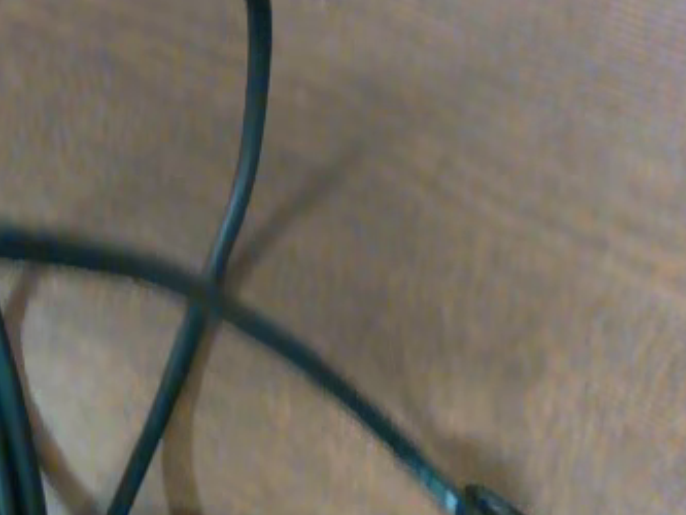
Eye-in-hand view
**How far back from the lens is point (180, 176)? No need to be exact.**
8 in.

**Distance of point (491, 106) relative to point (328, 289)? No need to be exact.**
3 in.

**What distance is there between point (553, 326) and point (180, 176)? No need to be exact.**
5 in.

